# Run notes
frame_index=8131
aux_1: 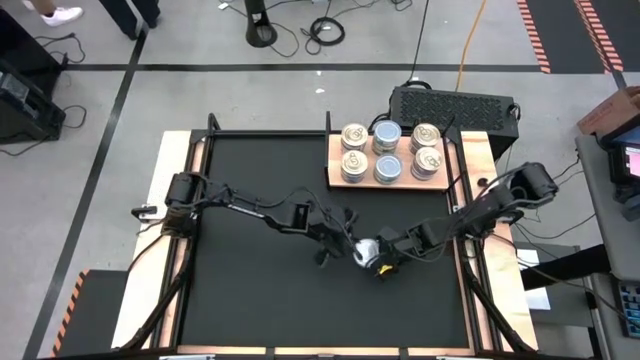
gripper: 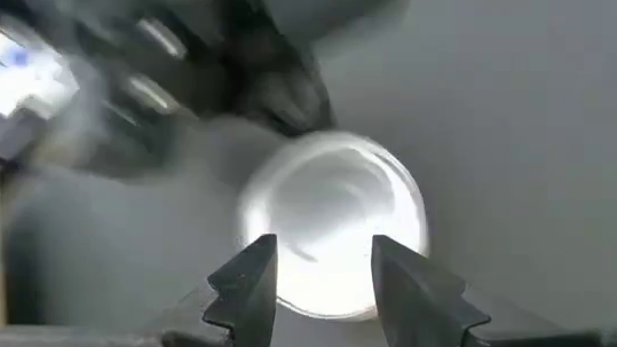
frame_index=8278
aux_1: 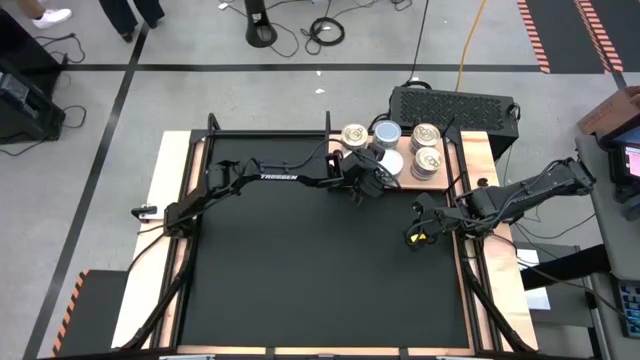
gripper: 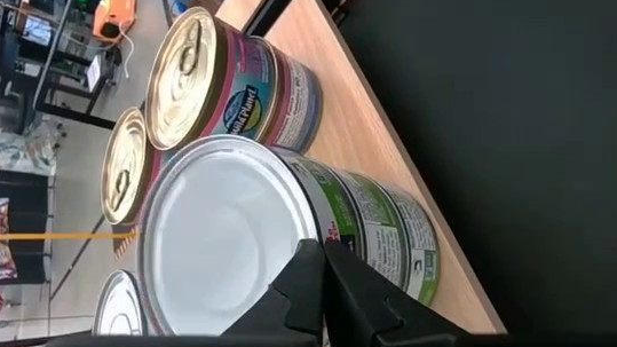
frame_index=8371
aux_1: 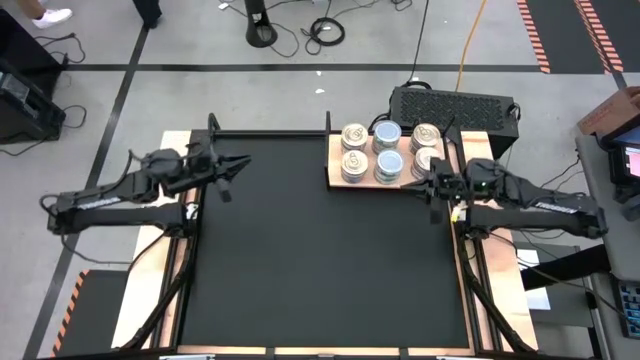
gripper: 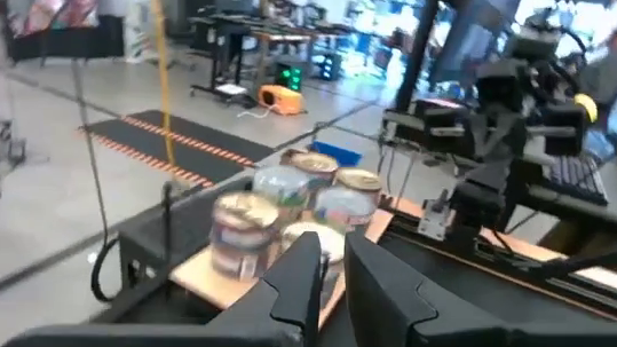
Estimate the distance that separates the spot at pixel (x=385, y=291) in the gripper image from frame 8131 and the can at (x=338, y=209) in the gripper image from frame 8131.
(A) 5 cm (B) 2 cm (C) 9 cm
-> C
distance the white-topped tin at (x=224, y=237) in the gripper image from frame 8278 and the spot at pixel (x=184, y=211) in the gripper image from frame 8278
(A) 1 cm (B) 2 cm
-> B
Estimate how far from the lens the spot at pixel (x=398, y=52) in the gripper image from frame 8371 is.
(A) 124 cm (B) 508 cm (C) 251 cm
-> B
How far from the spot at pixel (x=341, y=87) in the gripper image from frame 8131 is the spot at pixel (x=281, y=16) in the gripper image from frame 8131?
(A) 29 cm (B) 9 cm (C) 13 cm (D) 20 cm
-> C
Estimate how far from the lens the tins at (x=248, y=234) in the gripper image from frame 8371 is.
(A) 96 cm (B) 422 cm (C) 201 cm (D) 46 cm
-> D
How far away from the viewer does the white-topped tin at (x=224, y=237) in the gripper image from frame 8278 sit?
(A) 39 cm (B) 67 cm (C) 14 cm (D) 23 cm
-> C
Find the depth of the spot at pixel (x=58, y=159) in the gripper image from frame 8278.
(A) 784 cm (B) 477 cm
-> B
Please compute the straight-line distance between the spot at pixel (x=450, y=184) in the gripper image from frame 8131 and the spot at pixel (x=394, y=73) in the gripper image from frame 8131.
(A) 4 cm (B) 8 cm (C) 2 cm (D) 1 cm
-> B
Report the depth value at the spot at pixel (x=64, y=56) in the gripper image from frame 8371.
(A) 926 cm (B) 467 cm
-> B
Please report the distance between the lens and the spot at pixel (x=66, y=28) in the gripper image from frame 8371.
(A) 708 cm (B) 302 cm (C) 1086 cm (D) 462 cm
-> D
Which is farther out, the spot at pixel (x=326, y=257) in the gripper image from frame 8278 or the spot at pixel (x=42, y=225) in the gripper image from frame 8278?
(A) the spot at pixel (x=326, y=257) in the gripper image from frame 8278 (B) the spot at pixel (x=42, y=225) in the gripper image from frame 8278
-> B
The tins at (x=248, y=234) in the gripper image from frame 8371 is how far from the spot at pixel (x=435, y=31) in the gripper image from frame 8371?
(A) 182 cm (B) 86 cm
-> B
